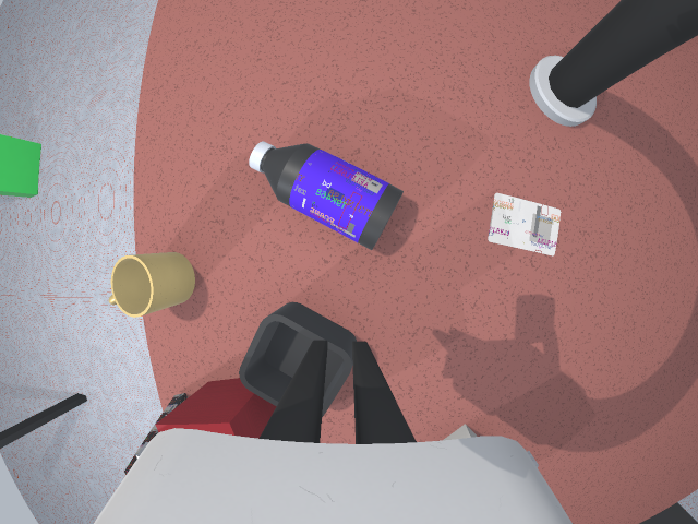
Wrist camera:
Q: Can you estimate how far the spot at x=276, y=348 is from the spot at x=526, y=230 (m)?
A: 0.308
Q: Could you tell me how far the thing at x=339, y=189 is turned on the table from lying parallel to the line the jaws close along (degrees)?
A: 27
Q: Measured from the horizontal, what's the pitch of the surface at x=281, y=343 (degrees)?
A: 0
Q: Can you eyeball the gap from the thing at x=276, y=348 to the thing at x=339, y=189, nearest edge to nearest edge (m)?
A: 0.088
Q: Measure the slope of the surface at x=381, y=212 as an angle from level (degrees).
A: 3
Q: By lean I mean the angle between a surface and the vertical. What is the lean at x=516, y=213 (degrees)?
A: 90
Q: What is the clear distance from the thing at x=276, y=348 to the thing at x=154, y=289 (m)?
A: 0.108
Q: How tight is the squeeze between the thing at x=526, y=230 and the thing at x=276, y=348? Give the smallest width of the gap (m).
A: 0.177
